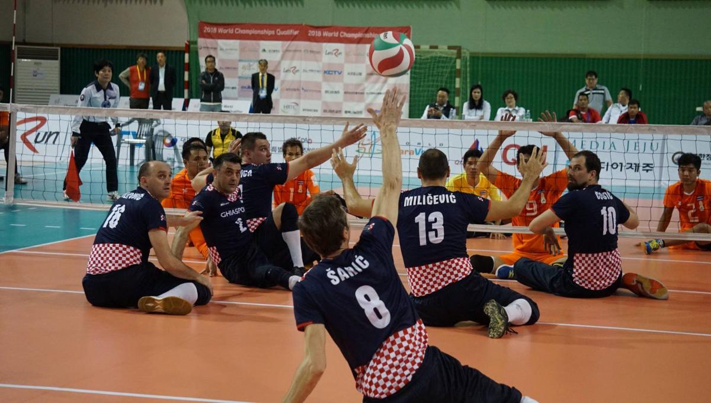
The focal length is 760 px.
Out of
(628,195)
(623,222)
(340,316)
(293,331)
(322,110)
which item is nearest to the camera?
(340,316)

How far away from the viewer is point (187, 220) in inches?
241

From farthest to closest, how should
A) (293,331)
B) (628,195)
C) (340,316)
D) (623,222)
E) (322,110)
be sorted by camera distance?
(322,110)
(628,195)
(623,222)
(293,331)
(340,316)

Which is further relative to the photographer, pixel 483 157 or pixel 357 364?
pixel 483 157

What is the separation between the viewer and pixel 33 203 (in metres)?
9.34

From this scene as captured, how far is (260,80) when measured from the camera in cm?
1980

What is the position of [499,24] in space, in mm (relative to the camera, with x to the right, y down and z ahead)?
(4350, -5324, 22766)

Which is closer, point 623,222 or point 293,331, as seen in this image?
point 293,331

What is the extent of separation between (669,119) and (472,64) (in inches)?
238

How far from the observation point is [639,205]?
13438mm

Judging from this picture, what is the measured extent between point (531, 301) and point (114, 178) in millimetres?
8823

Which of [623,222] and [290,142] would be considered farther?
[290,142]

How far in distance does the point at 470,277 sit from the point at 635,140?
35.6ft

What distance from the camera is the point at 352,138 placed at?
4.83 m

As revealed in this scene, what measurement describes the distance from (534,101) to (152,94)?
37.3ft

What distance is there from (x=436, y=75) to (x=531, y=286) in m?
16.0

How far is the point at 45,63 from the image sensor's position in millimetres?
25688

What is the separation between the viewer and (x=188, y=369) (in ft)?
15.0

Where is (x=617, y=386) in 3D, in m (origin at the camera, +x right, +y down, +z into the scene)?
(1.52, 1.07, 4.38)

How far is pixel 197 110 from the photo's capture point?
2081 cm

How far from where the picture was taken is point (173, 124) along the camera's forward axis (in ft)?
47.1

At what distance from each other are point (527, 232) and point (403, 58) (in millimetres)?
2218

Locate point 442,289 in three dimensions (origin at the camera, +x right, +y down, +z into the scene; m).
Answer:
(0.63, 0.64, 5.48)
